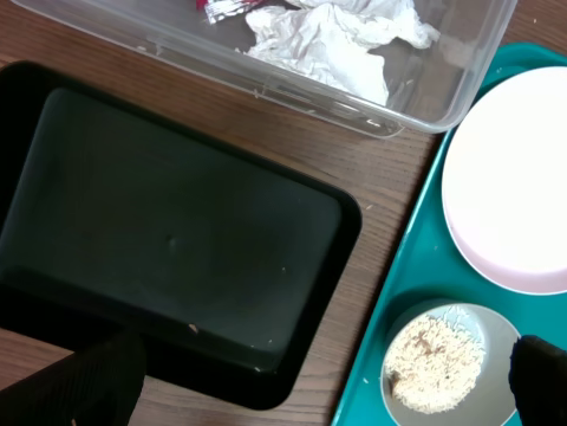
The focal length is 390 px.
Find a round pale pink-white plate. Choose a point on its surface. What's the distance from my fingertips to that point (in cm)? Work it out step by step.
Where the fingertips would meet: pixel (325, 350), depth ≈ 9.5 cm
Round pale pink-white plate: pixel (549, 182), depth ≈ 33.0 cm
Forward = object depth - fingertip depth = 33.0 - 9.5 = 23.5 cm
Right of the fingertips ≈ 19.1 cm
Down from the fingertips ≈ -6.1 cm
Straight-line distance = √(forward² + right² + down²) = √(23.5² + 19.1² + (-6.1)²) = 30.9 cm
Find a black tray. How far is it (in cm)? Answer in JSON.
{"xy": [132, 226], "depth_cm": 31.1}
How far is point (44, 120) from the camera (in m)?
0.293
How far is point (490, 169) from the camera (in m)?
0.322
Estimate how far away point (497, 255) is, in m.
0.334
